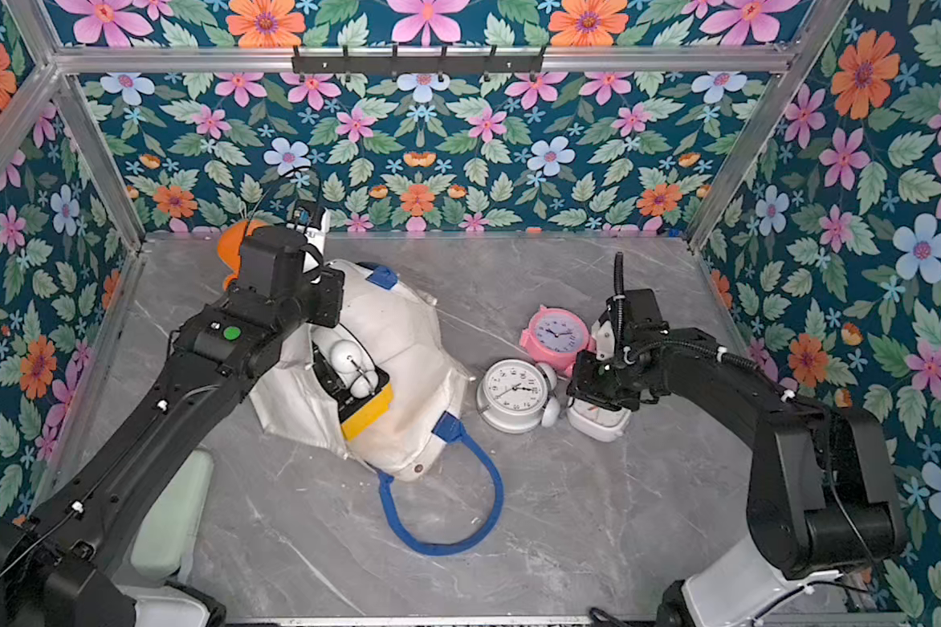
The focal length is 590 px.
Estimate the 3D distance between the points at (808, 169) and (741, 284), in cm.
26.4
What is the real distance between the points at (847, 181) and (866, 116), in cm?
9.3
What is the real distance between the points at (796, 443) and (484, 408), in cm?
50.9
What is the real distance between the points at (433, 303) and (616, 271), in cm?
24.9
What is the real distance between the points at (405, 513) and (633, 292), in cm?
45.6
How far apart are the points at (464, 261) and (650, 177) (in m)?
0.398
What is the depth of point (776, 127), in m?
1.025
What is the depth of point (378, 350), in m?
1.025
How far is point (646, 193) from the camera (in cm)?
118.8
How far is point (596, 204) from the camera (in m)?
1.215
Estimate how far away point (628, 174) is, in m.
1.154
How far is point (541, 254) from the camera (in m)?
1.215
